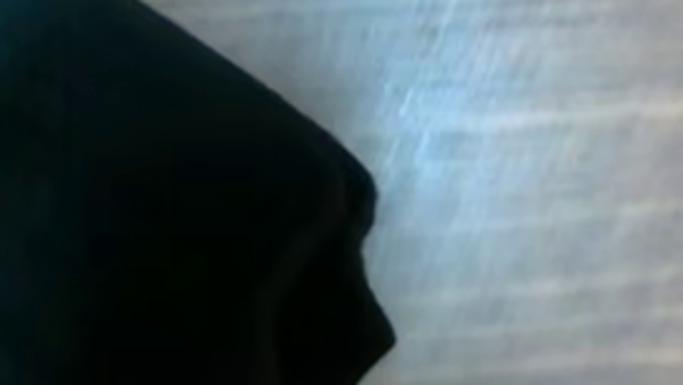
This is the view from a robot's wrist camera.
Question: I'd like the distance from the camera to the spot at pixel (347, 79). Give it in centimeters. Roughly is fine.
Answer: about 10 cm

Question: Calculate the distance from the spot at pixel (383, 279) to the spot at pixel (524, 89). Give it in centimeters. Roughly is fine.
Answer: about 3 cm

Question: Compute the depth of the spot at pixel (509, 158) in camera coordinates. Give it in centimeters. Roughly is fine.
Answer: about 10 cm

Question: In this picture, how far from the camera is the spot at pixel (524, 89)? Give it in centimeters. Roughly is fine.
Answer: about 10 cm

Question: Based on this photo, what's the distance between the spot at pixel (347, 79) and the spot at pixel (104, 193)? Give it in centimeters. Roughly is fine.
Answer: about 3 cm

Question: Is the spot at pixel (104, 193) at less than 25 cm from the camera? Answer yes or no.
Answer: yes

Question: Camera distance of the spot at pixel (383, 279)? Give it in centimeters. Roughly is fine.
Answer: about 10 cm

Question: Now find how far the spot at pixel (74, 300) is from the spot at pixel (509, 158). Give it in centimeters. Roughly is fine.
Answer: about 6 cm

